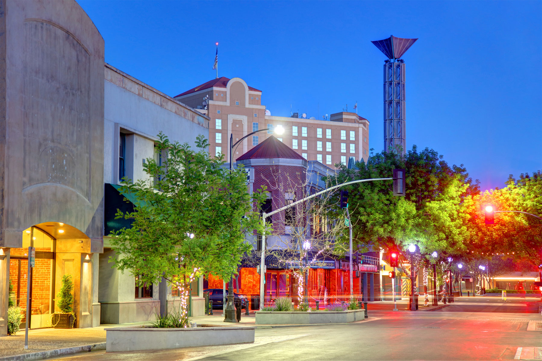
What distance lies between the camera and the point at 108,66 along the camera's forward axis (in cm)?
2497

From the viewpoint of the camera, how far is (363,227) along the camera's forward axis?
155ft

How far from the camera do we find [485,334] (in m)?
22.1

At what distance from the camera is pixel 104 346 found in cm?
1761

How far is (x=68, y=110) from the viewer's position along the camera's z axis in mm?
22188

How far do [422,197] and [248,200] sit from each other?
2983 centimetres

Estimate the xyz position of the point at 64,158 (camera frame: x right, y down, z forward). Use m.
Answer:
(-7.58, -0.82, 21.67)

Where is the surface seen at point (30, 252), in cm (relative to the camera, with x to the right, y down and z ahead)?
(-650, 195, 1600)

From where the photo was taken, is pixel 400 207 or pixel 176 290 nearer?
pixel 176 290

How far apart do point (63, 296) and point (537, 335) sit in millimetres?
17822

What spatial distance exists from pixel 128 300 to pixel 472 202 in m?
31.9

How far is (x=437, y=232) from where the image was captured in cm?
4581

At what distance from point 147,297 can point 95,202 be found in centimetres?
633

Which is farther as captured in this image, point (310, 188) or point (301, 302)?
point (310, 188)

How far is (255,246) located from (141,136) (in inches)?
983

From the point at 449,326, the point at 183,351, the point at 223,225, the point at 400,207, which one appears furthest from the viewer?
the point at 400,207

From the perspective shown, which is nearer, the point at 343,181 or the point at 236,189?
the point at 236,189

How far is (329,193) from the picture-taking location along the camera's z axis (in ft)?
151

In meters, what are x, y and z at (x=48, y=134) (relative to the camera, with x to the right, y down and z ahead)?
(-7.86, -1.63, 20.83)

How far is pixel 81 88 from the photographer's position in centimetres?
2305

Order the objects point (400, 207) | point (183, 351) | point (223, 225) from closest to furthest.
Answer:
point (183, 351) < point (223, 225) < point (400, 207)

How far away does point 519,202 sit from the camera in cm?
4638

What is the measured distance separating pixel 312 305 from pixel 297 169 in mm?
15862
